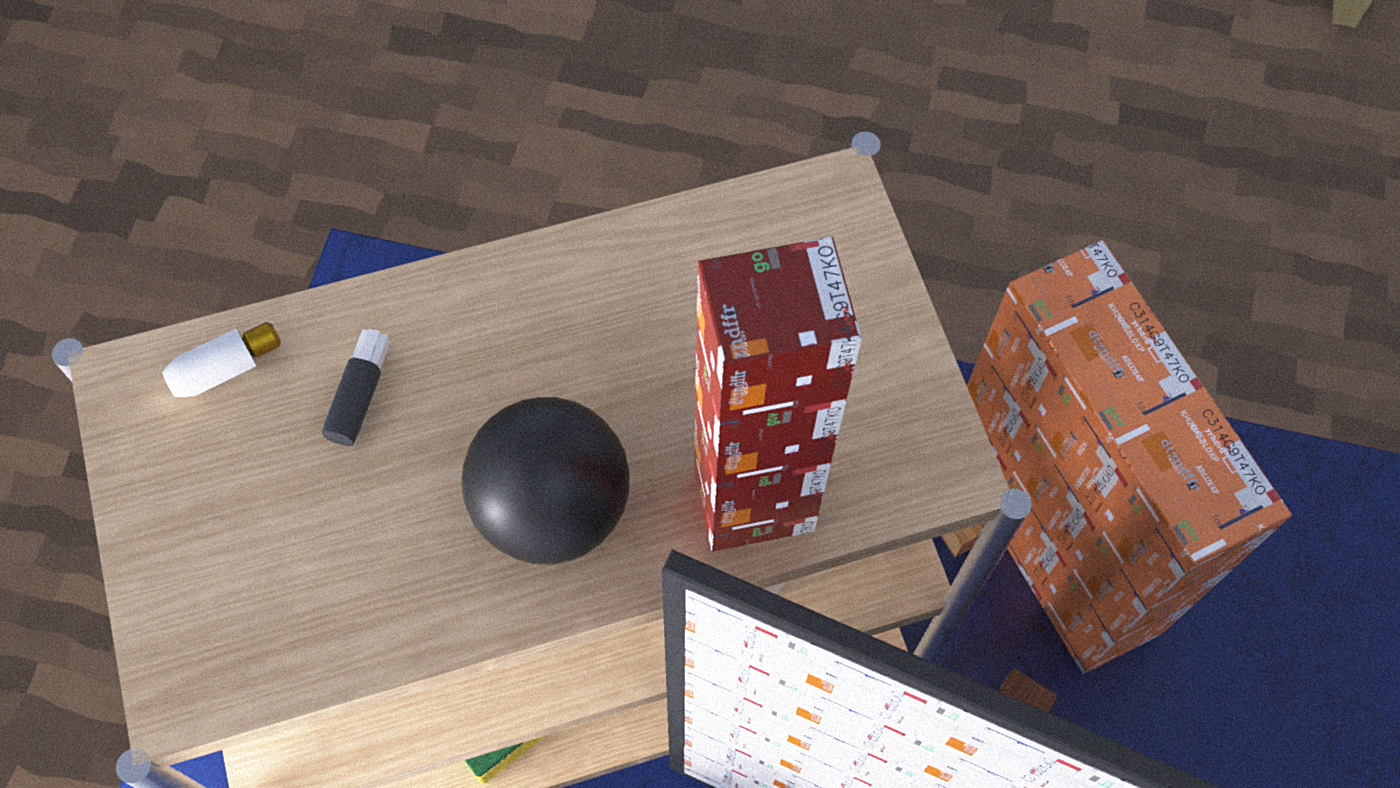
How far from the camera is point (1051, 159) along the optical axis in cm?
212.6

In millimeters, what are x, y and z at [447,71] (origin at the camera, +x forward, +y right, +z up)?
(2175, -358, 457)

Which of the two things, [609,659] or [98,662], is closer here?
[609,659]

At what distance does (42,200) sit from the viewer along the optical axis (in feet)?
6.832

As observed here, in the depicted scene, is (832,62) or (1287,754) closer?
(1287,754)

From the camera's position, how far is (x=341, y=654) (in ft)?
2.021

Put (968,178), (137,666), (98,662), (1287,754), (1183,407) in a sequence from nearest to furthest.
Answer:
(137,666), (1183,407), (1287,754), (98,662), (968,178)

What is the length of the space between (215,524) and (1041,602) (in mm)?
523

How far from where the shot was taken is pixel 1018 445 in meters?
0.876

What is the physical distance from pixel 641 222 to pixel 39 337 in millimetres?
1546

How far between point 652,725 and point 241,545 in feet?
1.123

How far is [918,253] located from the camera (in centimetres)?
206.4

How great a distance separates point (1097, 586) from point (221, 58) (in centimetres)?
170.5

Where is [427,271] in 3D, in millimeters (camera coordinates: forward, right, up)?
(687, -122, 55)

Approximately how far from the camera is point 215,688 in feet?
2.001

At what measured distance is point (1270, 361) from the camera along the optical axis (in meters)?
2.004

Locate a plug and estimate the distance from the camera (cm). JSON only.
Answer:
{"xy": [356, 388], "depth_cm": 64.8}

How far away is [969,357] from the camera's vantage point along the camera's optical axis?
78.83 inches
